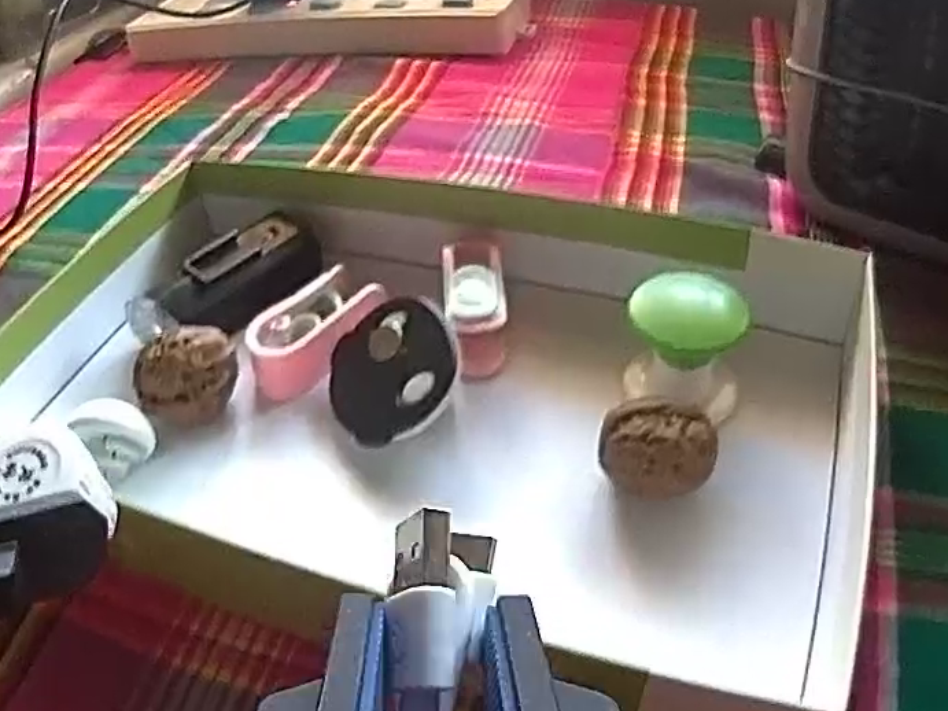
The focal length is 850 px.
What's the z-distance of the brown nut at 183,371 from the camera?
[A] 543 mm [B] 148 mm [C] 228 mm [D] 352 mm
C
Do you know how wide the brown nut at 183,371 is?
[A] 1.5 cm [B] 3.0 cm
B
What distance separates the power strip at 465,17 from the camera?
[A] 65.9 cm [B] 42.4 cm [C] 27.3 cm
B
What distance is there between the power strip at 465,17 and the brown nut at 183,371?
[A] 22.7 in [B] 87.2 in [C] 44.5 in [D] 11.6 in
D
